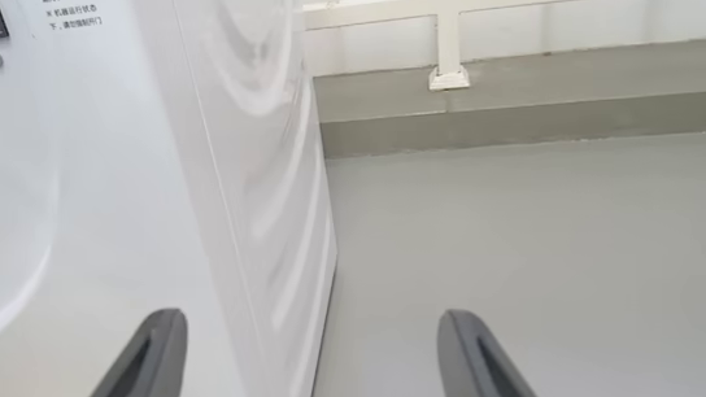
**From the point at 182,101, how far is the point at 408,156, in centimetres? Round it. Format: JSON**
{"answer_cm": 75}

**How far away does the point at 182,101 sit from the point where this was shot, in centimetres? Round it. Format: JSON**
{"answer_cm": 35}

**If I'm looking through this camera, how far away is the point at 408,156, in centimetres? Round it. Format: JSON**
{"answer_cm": 108}

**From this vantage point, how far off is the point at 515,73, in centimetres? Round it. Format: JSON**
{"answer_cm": 117}

